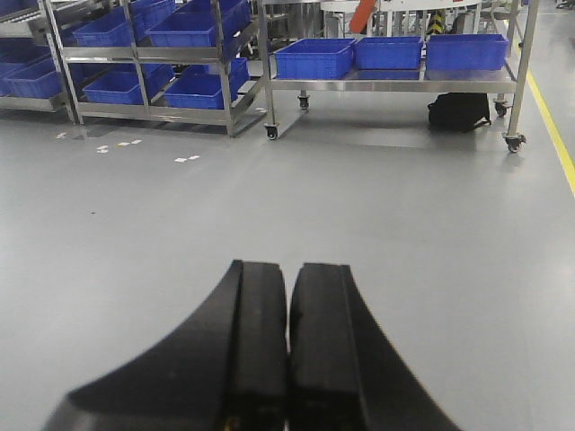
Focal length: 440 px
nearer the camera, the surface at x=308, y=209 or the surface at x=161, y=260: The surface at x=161, y=260
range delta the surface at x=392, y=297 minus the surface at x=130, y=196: -75 centimeters
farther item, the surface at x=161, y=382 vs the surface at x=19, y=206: The surface at x=19, y=206
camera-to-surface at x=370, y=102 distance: 336 centimeters
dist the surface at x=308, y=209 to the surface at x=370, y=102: 170 centimeters
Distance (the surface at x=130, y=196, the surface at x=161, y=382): 222 centimeters
